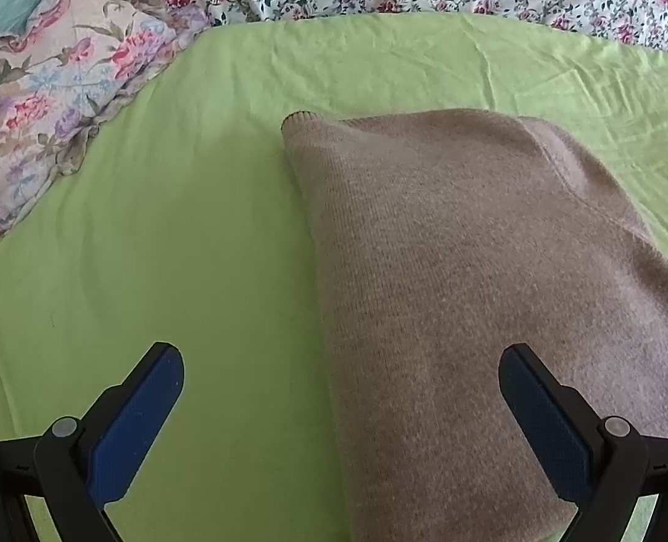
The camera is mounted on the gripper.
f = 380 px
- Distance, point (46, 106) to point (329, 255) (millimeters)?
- Approximately 388 millimeters
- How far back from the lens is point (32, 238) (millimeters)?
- Approximately 298 millimeters
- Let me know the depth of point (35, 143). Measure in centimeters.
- Approximately 31.3 centimeters
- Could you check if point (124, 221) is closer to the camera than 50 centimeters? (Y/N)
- Y
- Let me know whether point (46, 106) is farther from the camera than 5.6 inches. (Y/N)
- Y
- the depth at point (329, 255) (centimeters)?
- Approximately 19.5 centimeters
